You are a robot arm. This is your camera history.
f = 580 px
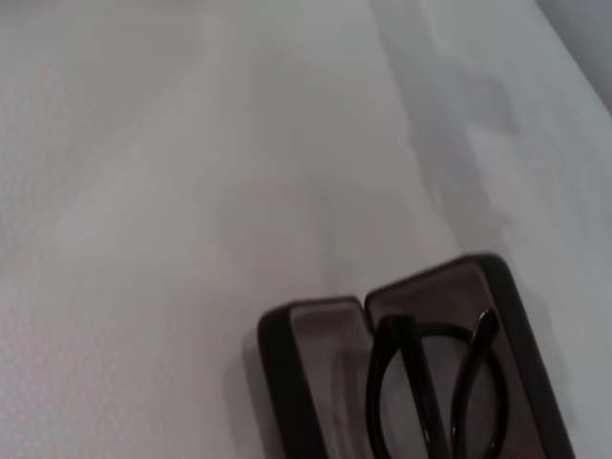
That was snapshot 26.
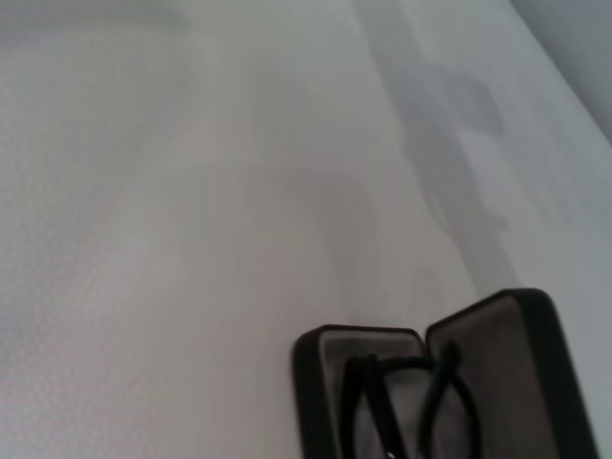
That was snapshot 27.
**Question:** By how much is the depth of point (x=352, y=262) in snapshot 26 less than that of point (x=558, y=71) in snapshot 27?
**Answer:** 330 mm.

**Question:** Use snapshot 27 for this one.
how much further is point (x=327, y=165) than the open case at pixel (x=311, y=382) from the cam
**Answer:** Roughly 68 mm.

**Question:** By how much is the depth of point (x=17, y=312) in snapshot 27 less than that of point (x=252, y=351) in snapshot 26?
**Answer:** 64 mm.

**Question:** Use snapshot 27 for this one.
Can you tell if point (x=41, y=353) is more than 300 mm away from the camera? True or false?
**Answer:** False.

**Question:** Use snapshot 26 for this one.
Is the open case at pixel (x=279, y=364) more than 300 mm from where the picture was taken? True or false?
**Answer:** False.

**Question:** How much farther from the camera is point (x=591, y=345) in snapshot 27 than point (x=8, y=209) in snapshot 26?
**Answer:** 228 mm.

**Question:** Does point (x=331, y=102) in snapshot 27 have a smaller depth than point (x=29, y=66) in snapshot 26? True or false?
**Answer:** False.

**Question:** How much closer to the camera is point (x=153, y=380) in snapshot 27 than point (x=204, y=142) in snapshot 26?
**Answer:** 61 mm.

